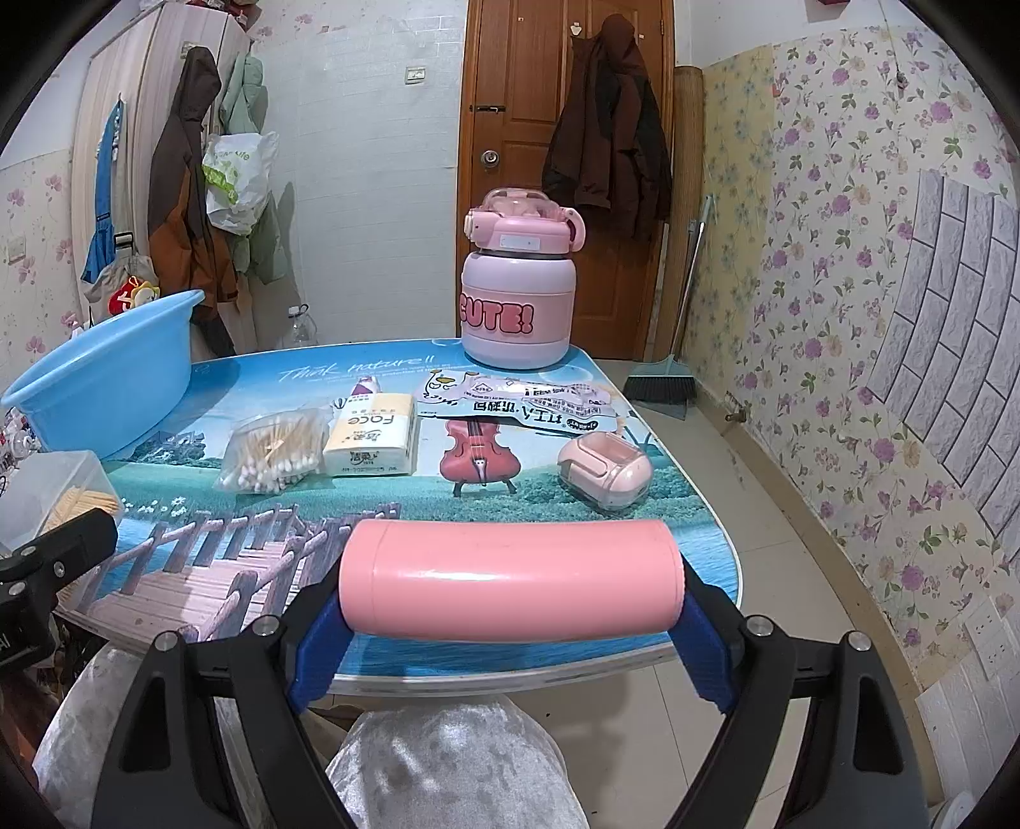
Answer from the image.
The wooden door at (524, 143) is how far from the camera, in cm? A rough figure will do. around 124 cm
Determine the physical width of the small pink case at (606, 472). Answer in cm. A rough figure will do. around 5 cm
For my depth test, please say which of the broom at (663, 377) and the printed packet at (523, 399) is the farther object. the broom
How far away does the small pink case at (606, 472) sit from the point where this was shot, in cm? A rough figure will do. around 18 cm
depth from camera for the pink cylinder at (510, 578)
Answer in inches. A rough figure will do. around 3 in
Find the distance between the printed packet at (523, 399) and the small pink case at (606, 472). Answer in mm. around 111 mm
